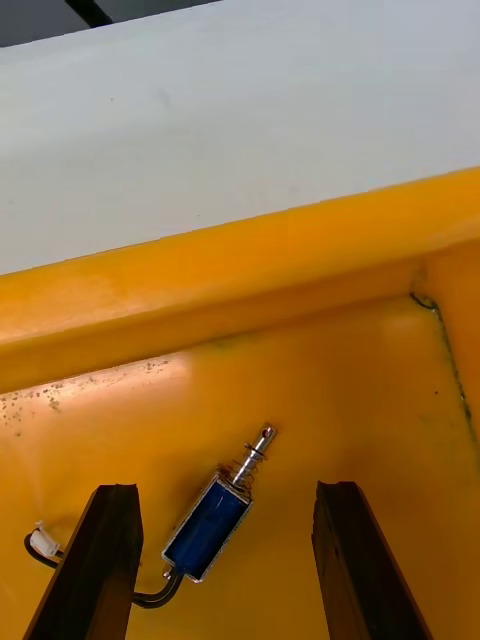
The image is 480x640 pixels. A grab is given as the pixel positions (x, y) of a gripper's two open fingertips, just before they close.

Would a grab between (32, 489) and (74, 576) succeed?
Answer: Yes

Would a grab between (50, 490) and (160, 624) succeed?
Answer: No

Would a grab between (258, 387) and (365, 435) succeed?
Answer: No

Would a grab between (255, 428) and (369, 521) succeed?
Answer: No

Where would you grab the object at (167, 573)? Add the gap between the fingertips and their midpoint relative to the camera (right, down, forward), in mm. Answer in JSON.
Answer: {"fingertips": [[164, 479], [258, 549]], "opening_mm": 39, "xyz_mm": [-6, 69, 132]}

